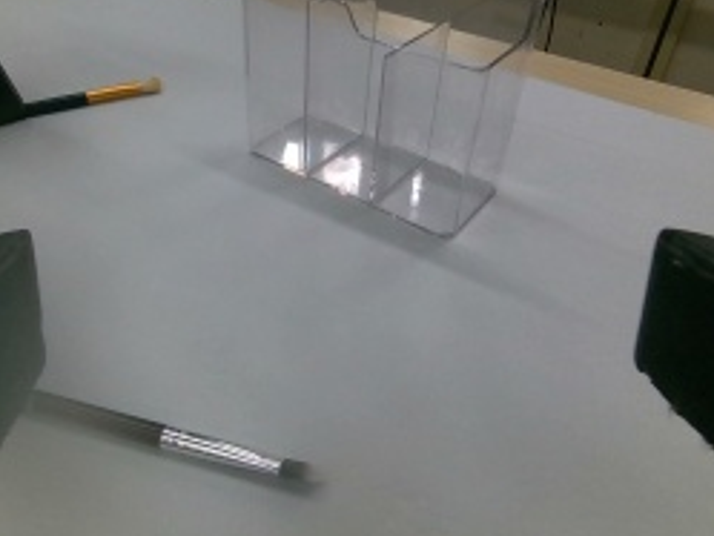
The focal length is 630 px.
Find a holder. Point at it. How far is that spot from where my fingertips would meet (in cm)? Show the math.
Where the fingertips would meet: at (329, 247), depth ≈ 11.2 cm
Holder: at (336, 55), depth ≈ 27.6 cm
Forward = object depth - fingertip depth = 27.6 - 11.2 = 16.4 cm
Right of the fingertips ≈ 1.7 cm
Down from the fingertips ≈ -7.5 cm
Distance = sqrt(forward^2 + right^2 + down^2) = sqrt(16.4^2 + 1.7^2 + (-7.5)^2) = 18.1 cm
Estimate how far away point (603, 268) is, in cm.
27.2
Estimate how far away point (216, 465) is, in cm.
19.8
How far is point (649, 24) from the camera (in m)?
1.347
